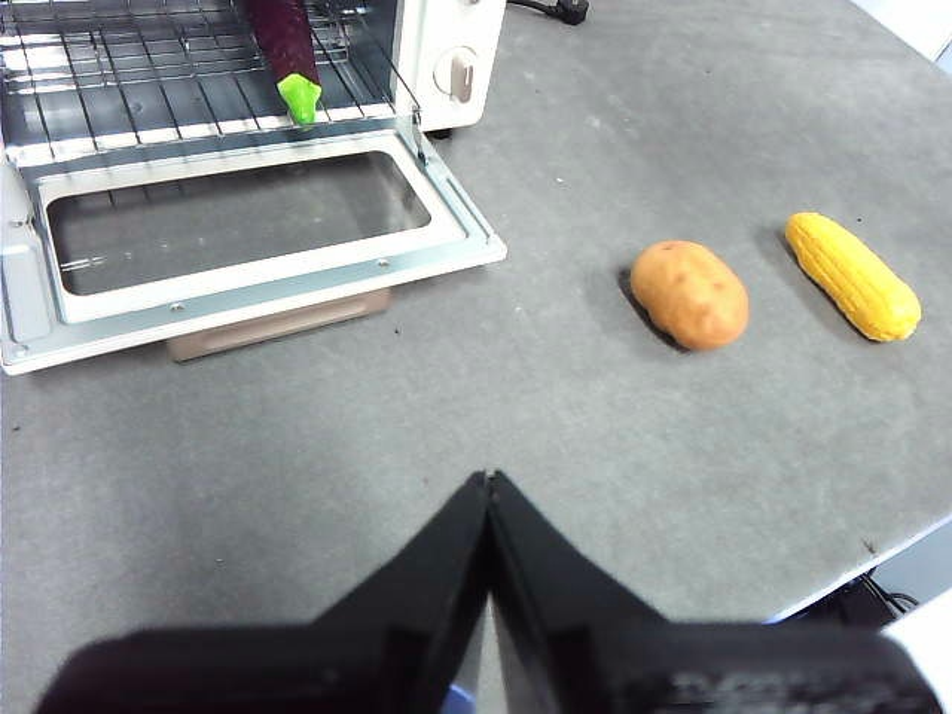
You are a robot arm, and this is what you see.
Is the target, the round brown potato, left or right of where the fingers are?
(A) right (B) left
(A)
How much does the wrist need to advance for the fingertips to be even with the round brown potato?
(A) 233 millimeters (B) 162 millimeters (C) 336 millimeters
(C)
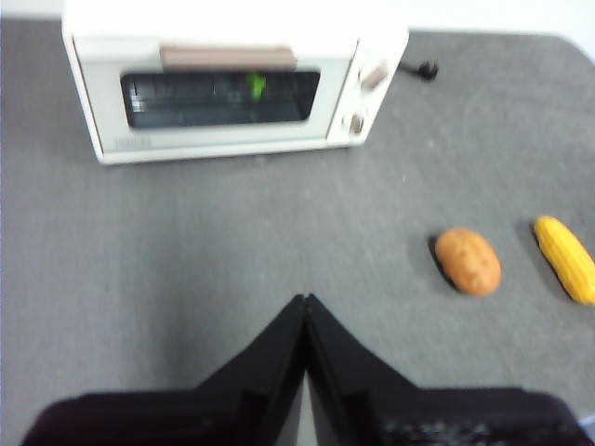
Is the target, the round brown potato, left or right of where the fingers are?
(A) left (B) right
(B)
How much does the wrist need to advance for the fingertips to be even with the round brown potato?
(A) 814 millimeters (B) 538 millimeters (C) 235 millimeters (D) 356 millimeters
(D)
